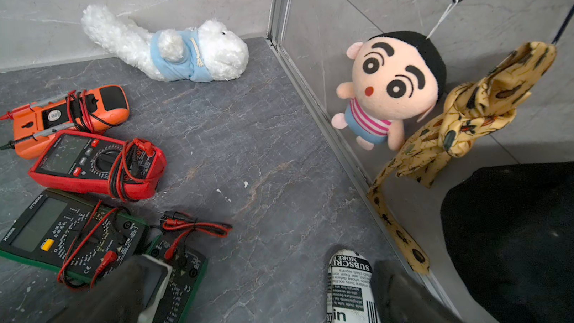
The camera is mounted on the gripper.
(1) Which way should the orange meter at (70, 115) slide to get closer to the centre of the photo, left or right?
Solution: right
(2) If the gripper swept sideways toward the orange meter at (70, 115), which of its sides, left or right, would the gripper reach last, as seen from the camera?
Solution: left
